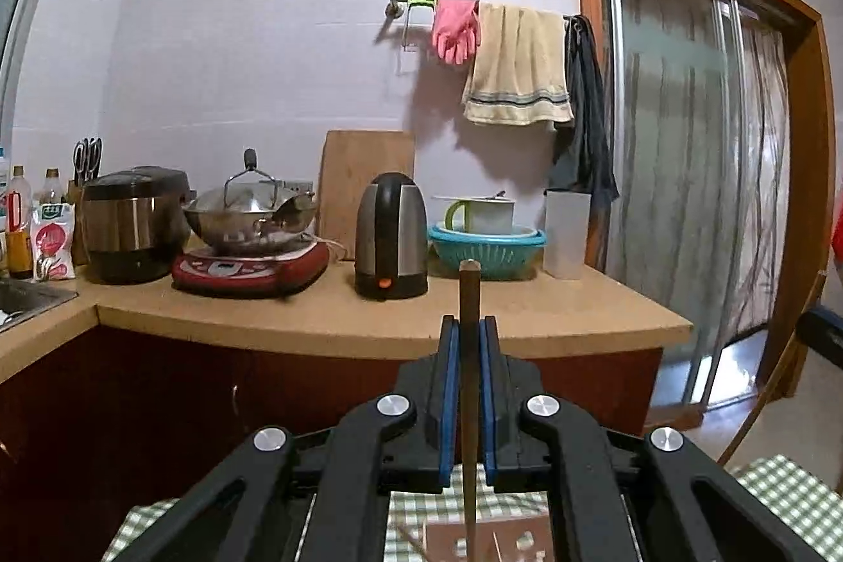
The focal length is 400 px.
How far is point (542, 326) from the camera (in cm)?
63.6
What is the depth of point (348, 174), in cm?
105.0
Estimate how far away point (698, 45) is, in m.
1.45
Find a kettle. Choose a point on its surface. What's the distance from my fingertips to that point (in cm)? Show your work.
Where the fingertips would meet: at (468, 334), depth ≈ 13.1 cm
Kettle: at (392, 215), depth ≈ 70.3 cm
Forward = object depth - fingertip depth = 70.3 - 13.1 = 57.2 cm
Right of the fingertips ≈ -13.7 cm
Down from the fingertips ≈ -6.4 cm
Distance = √(forward² + right² + down²) = √(57.2² + (-13.7)² + (-6.4)²) = 59.2 cm
